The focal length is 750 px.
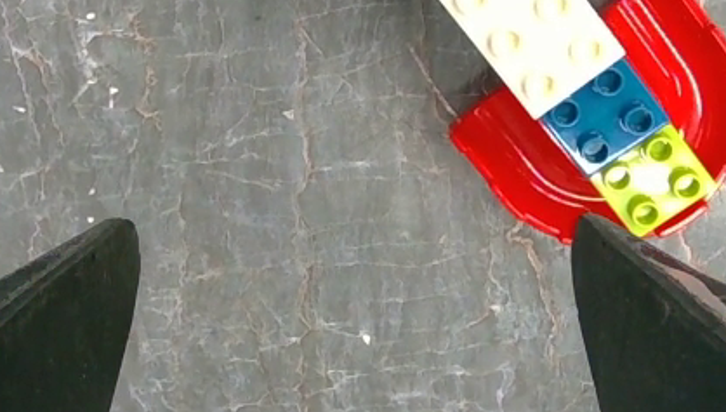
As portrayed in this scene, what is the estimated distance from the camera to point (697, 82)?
0.26m

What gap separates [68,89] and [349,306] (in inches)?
5.96

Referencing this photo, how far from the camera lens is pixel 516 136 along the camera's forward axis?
275 millimetres

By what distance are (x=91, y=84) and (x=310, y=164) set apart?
9.7 cm

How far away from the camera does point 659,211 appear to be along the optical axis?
249 mm

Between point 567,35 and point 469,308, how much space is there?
0.501 feet

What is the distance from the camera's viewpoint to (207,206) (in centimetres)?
32.3

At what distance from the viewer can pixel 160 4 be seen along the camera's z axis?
29.3 cm

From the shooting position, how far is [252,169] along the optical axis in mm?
315

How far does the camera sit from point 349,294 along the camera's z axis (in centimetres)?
33.2

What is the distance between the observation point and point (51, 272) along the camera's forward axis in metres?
0.11

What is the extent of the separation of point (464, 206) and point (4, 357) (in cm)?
23.4

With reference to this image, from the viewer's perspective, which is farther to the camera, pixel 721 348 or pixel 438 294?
pixel 438 294

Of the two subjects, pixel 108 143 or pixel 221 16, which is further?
pixel 108 143

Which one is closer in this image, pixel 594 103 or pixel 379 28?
pixel 594 103

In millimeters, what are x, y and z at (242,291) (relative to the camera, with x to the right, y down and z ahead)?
(-54, 37, 337)

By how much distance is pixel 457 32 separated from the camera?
285 mm

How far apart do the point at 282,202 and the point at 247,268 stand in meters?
0.04

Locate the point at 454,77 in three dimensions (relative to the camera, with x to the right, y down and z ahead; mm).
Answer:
(36, -51, 292)

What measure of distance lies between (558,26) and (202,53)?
0.15 meters

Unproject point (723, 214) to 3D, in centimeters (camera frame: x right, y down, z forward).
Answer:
(14.4, 0.3, 30.1)

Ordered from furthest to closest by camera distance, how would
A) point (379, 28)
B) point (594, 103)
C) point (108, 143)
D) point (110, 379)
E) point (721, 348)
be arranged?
1. point (108, 143)
2. point (379, 28)
3. point (594, 103)
4. point (110, 379)
5. point (721, 348)

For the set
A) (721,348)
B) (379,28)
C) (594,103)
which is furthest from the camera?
(379,28)
